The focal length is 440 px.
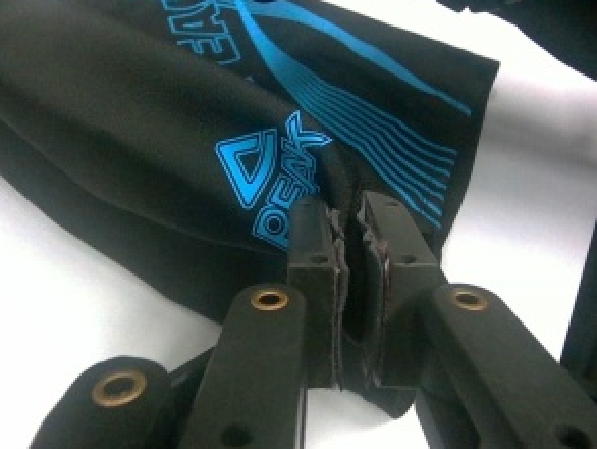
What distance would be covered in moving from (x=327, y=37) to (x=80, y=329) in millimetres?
247

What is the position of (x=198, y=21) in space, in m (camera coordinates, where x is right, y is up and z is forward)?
(-0.074, 0.150, 0.323)

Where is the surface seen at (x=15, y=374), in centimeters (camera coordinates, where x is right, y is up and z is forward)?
(-12.0, -6.3, 18.8)

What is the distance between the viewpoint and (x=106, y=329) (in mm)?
202

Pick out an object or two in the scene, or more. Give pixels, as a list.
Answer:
- black hem (349, 309)
- blue logo (272, 182)

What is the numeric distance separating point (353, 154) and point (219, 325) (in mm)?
117

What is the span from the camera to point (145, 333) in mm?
202

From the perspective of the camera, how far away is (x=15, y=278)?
0.210 metres

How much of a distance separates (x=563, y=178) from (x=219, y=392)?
11.34 inches

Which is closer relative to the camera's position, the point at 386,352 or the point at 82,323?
the point at 386,352

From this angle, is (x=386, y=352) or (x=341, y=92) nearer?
(x=386, y=352)

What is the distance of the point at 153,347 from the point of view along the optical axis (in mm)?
199

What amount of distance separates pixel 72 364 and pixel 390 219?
0.164 meters

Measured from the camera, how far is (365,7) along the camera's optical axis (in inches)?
13.84

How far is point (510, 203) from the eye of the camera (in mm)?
262

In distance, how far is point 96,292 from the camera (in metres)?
0.210

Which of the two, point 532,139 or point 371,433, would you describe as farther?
point 532,139

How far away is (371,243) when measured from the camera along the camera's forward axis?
89 millimetres
